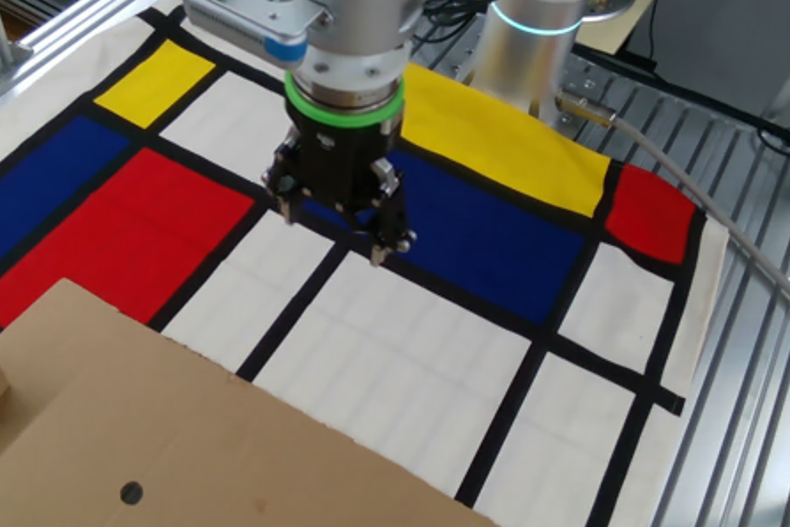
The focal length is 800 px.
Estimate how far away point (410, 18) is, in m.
0.531
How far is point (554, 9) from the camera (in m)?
0.991
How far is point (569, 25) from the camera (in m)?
1.021
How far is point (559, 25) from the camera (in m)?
1.013
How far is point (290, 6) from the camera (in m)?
0.521
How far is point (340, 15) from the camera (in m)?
0.504
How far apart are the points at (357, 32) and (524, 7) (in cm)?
54.6
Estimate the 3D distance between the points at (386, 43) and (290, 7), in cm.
6.6
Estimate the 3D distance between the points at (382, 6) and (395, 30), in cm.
2.5
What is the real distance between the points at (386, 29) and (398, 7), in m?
0.016
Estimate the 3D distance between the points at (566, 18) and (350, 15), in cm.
58.0
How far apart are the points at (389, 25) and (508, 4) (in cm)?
54.4
